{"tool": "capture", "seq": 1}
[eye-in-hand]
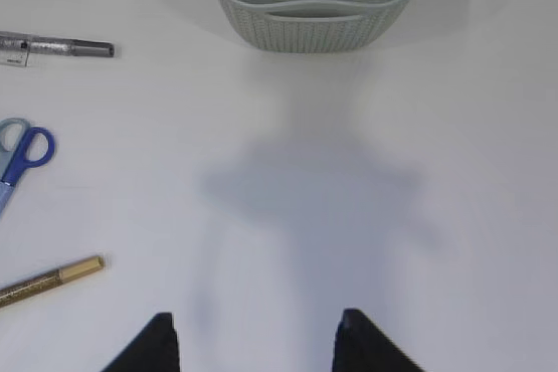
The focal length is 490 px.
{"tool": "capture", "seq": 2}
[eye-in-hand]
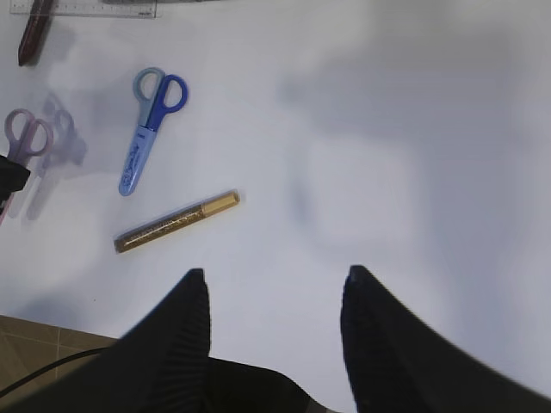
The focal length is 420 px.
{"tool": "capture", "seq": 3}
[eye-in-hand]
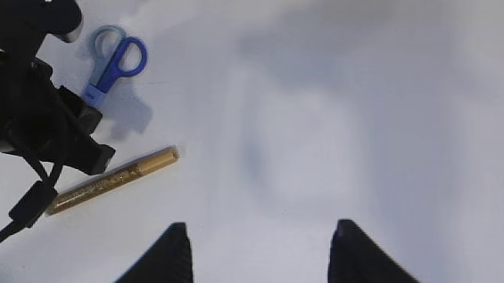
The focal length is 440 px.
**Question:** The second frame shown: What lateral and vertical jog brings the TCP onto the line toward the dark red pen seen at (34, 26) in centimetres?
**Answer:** To point right at the dark red pen seen at (34, 26), I need to shift 22.7 cm left and 4.7 cm up.

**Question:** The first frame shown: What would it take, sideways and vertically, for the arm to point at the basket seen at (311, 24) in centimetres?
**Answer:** To face the basket seen at (311, 24) head-on, the hand should translate 4.7 cm right and 5.5 cm up.

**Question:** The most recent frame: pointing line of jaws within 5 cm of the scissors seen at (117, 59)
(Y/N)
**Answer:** N.

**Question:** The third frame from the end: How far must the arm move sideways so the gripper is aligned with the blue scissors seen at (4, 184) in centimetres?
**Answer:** The lateral shift required before the jaws line up with the blue scissors seen at (4, 184) is 20.2 cm left.

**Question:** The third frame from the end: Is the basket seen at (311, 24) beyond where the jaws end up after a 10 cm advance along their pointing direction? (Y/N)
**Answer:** Y.

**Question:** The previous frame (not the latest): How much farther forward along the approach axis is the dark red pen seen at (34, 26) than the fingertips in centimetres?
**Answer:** The forward distance from the fingertips along the gripper's pointing direction to the dark red pen seen at (34, 26) is 35.4 cm.

